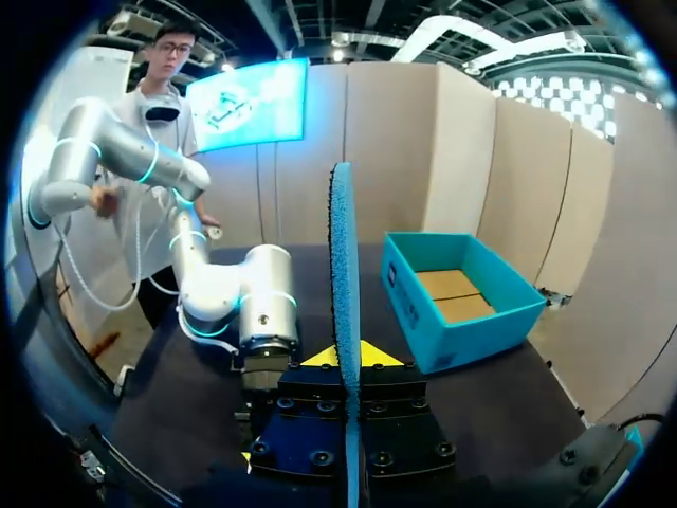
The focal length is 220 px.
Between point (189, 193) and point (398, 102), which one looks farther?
point (398, 102)

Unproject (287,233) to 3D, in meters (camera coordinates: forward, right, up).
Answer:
(2.056, -0.629, 0.259)

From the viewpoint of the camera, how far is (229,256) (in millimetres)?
757

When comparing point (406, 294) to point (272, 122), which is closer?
point (406, 294)

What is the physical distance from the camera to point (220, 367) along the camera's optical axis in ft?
1.16

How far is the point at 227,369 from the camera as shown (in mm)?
354

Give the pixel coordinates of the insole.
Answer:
(341, 266)

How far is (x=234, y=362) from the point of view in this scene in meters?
0.29

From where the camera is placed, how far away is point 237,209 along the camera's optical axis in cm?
191.7

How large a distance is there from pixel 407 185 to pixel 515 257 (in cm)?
140.1

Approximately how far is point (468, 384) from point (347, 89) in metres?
1.88

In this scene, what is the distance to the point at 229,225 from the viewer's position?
199.0 centimetres

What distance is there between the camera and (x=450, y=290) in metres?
0.62

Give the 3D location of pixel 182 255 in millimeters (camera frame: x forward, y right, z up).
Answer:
(372, -362, 10)

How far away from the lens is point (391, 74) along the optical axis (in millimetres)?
1190

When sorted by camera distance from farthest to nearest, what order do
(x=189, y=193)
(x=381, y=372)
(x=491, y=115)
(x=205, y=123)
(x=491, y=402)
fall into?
(x=491, y=115) → (x=205, y=123) → (x=189, y=193) → (x=491, y=402) → (x=381, y=372)

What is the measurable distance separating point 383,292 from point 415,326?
20.3cm

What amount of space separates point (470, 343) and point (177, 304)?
74.3 centimetres
